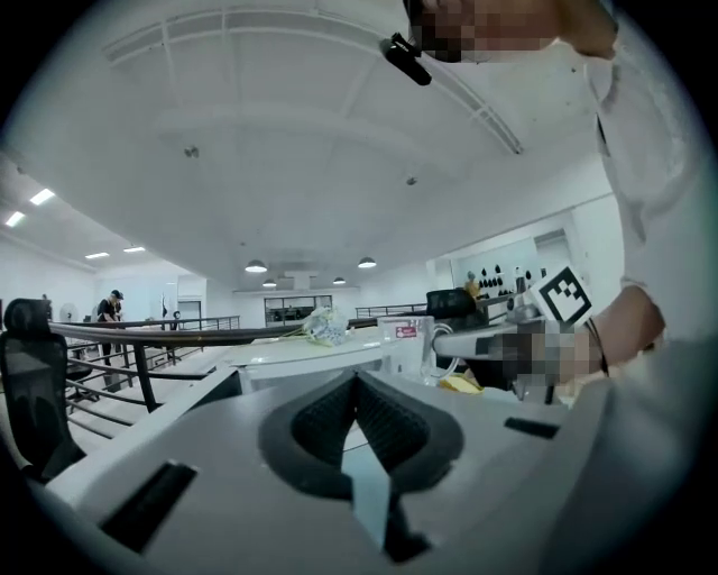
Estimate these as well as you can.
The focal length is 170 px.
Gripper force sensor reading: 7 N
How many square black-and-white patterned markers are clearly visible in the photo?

There is one such marker.

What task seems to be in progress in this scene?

A person seems to be using a hand-held gripper to manipulate items at a white work surface.

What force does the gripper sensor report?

7 N

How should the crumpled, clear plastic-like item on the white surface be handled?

It should be grasped gently, as it appears light and easily deformed.

What margin of depth does the point at x=394, y=261 have over the point at x=333, y=146?

Approx. 3.48 meters

How much distance separates the camera from the point at x=457, y=230?

Approx. 3.49 meters

i need the depth for the spot located at x=406, y=343

Approx. 0.21 meters

